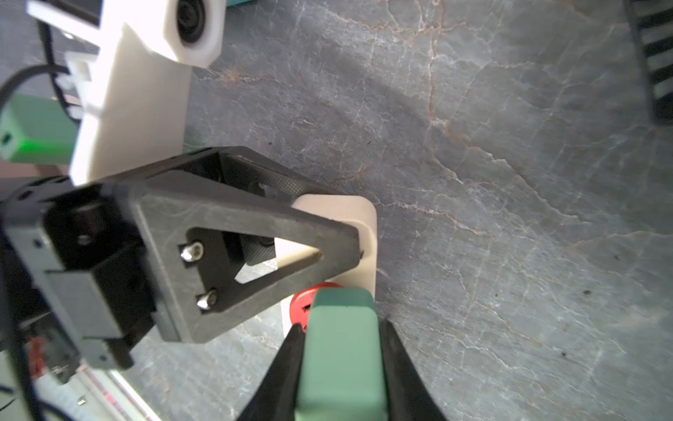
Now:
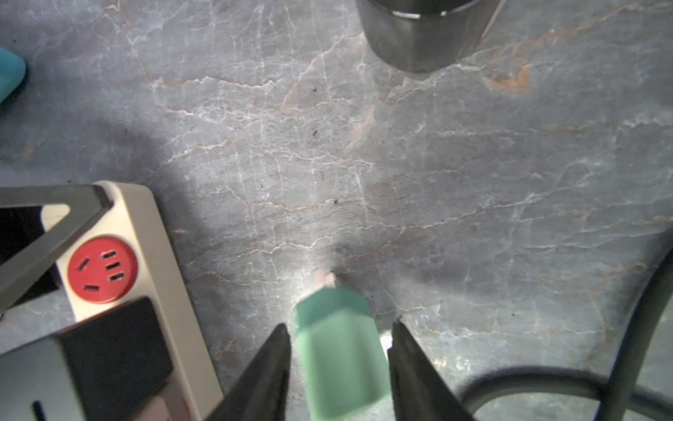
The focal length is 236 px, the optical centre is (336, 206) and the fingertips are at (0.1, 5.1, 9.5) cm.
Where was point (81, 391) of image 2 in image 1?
out of view
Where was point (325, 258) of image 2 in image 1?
[518, 383]
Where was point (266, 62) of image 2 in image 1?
[584, 196]
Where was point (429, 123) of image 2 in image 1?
out of view
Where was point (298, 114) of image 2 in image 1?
[582, 265]
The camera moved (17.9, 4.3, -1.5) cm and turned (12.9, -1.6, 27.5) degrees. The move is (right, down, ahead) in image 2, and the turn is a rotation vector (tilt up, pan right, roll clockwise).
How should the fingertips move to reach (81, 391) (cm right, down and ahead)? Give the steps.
Match in image 1: out of view, so can't triangulate
Estimated depth ≈ 9.6 cm
Right of the camera ≈ -10.4 cm
Down from the camera ≈ 7.0 cm
Offset = (right, down, depth) - fingertips = (-10.4, 7.0, 9.6) - (0.1, 5.1, 9.5) = (-10.5, 1.9, 0.1) cm
Would closing now pinch that exact spot? no
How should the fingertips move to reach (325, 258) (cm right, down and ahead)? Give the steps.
Match in image 1: (518, 383)
Lens distortion: small
With the camera's turn undone = (518, 383) rotated by (-12.9, 1.6, -27.5) degrees = (650, 348)
Parallax in x = 650 - 325 = 325 px
Pixels from centre = 650 - 336 = 314 px
Depth = (focal length × move right - pixels from centre × move ahead) / parallax = (236 × 17.9 - 314 × (-1.5)) / 325 = (4224.4 - (-471)) / 325 = 4695.4 / 325 = 14.4 cm
Right of the camera ≈ -0.7 cm
Down from the camera ≈ 3.0 cm
Offset = (right, down, depth) - fingertips = (-0.7, 3.0, 14.4) - (0.1, 5.1, 9.5) = (-0.8, -2.1, 4.9) cm
Would closing now pinch that exact spot? no
